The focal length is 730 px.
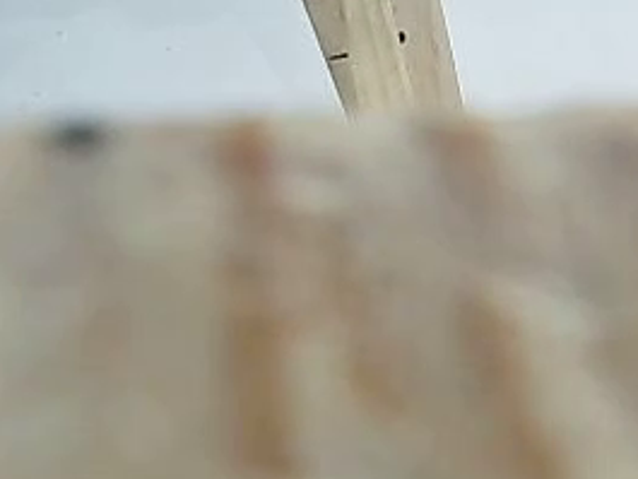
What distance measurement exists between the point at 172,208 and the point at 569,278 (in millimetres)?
37

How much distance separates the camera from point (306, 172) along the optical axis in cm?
7.0

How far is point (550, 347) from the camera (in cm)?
6.2

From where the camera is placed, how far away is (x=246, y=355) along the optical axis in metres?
0.063

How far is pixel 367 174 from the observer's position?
0.071 meters

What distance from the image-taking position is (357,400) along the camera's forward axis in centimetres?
6.0

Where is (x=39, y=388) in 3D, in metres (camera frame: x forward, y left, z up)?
(0.063, 0.022, -0.012)

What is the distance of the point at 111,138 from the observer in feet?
0.231

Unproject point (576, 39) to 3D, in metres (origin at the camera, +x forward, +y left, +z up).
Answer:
(0.310, -0.114, 0.089)

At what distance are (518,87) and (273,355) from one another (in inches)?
10.42

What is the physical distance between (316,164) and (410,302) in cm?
1.6

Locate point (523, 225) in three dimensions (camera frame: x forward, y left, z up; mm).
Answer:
(68, -20, 1)

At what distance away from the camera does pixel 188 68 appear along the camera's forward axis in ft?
1.092

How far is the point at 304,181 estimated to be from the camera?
70 millimetres

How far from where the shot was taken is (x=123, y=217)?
0.223ft

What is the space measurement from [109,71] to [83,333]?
29.4 centimetres

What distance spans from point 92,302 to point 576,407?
0.042m

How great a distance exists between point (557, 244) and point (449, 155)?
1.4 centimetres
